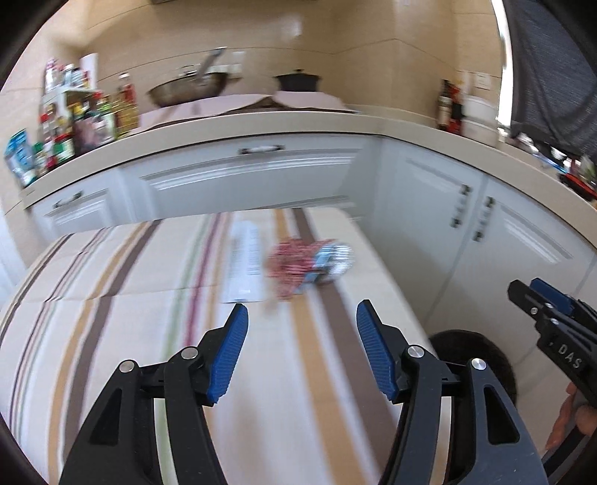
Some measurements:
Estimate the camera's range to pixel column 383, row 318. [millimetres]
217
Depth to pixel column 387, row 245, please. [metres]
0.811
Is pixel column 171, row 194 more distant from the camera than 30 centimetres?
yes
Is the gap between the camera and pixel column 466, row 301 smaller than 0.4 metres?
no
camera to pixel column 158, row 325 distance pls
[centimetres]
19.8
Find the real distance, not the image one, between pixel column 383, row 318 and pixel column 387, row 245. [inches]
25.4
